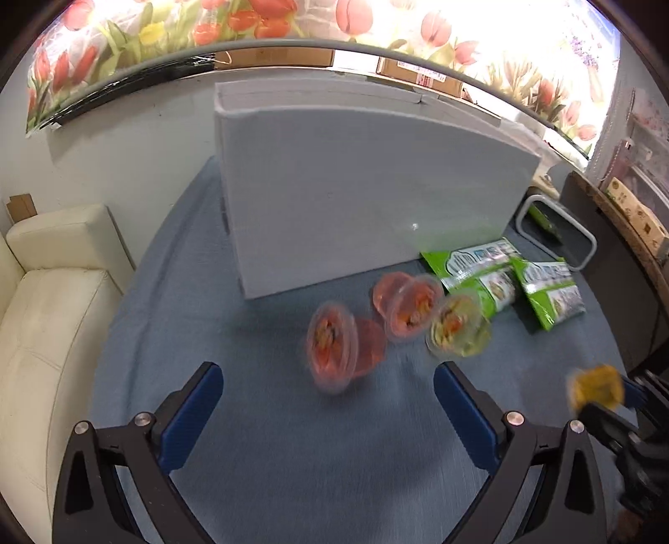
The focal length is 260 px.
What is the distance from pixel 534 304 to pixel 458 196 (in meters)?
0.11

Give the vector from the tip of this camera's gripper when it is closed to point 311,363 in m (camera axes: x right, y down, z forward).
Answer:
(-0.010, 0.007, 0.011)

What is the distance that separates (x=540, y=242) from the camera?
0.883 ft

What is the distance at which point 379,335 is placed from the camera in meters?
0.14

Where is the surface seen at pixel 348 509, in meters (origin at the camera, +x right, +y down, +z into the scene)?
(0.009, 0.110, 0.094)

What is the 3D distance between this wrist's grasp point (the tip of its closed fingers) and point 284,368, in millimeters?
30

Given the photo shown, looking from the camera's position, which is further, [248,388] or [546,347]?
[546,347]

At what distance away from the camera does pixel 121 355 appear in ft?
0.41

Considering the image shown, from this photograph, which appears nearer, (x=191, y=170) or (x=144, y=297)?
(x=144, y=297)

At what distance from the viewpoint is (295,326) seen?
159 mm

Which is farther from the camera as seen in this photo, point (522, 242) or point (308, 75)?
point (308, 75)

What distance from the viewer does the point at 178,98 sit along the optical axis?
31.3 centimetres

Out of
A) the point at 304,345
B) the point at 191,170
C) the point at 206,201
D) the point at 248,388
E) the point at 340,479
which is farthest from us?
the point at 191,170

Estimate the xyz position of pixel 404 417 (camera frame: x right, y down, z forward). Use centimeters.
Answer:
(4.2, 7.3, 12.9)

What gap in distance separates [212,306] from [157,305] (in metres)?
0.04

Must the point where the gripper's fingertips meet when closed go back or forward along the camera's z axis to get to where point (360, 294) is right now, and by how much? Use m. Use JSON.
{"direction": "forward", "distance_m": 0.052}

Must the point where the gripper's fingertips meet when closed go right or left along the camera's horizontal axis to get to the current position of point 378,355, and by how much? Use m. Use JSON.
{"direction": "right", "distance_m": 0.027}

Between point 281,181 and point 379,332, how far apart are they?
0.10 metres

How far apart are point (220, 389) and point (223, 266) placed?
0.11 meters

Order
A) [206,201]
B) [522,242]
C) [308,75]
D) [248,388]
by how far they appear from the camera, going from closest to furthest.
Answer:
[248,388], [206,201], [522,242], [308,75]

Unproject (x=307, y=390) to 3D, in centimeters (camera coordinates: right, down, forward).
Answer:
(-1.2, 5.6, 13.4)

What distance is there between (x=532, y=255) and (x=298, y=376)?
31.7 centimetres

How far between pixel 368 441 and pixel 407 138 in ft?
0.53

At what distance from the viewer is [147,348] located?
13.2 centimetres

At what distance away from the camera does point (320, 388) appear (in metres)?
0.14

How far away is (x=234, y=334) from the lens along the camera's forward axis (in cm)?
15.0

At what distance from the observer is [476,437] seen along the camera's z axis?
0.07 metres
